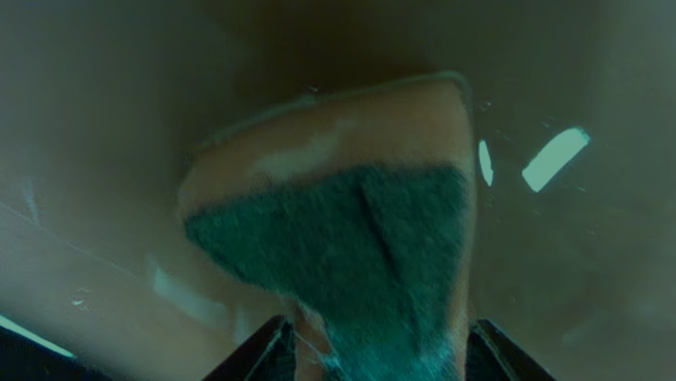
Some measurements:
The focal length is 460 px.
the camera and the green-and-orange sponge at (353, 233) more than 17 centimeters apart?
Nope.
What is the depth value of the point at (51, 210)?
10.9 centimeters.
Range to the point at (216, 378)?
7.1 centimeters.
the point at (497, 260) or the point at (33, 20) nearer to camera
The point at (33, 20).
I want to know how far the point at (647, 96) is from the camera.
8.9 centimeters.
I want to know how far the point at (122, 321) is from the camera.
12.3 centimeters.
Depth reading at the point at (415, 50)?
8.7 centimeters.
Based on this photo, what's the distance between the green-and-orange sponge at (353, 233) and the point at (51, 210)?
7.3 centimeters.
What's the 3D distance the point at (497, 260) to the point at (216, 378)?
7.0 centimeters.
